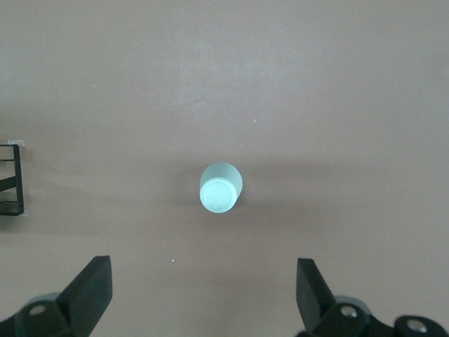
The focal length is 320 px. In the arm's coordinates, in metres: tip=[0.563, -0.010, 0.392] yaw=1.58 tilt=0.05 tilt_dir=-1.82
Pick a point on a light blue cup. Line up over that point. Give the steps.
Light blue cup: pixel (221, 180)
Going straight down, the gripper lands at: (230, 161)
Offset right in the image: about -0.012 m
Offset up in the image: about -0.017 m
Image right, in the arm's axes = (cos(yaw), sin(yaw)) = (cos(1.58), sin(1.58)) = (-0.009, 1.000)
Image up, in the arm's axes = (-sin(yaw), cos(yaw)) = (-1.000, -0.009)
Move = offset right * image right + offset up * image up = -0.012 * (-0.009, 1.000) + (-0.017) * (-1.000, -0.009) = (0.017, -0.012) m
New position = tip + move = (0.563, -0.010) + (0.017, -0.012) = (0.580, -0.022) m
Length of the move = sqrt(0.017^2 + (-0.012)^2) = 0.021 m
Lined up already (within 0.02 m)? 0.021 >= 0.02, so no
